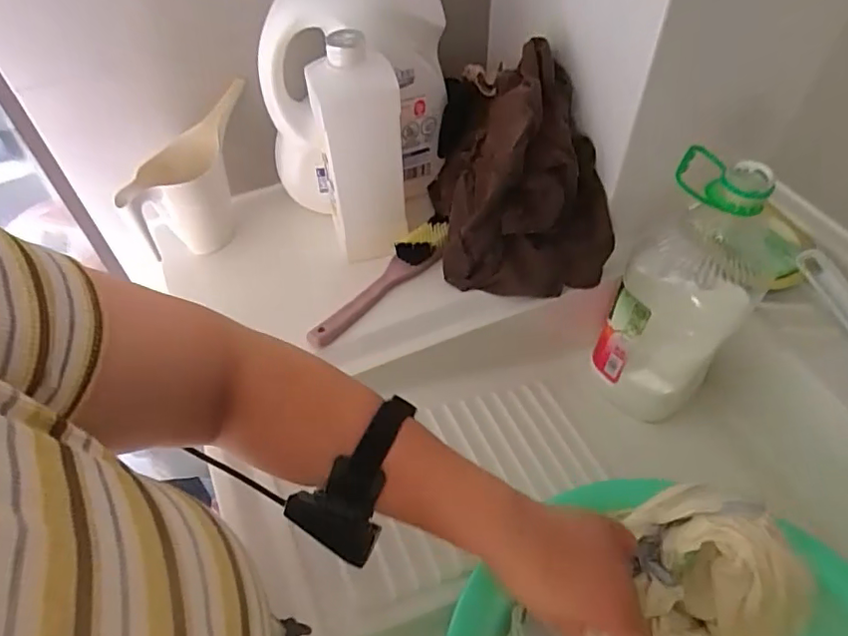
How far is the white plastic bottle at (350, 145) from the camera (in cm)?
58.0
